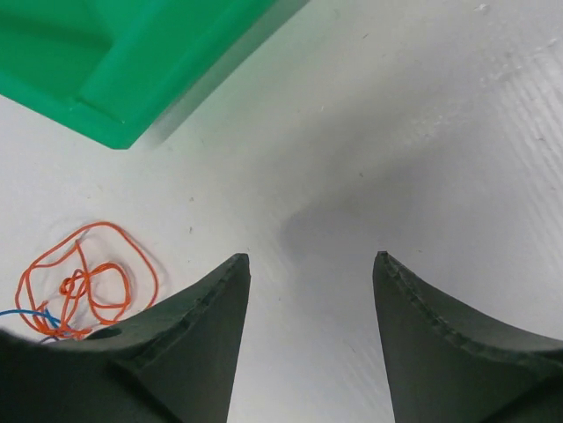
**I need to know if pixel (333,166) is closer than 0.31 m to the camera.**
yes

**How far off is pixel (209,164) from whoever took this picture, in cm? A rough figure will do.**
Its depth is about 20 cm.

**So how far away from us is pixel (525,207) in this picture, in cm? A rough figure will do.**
Estimated at 14 cm.

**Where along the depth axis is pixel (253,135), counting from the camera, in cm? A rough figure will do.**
The camera is 18 cm from pixel (253,135).

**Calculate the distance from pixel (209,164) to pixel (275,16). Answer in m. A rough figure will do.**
It comes to 0.08 m.

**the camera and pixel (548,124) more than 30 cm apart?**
no

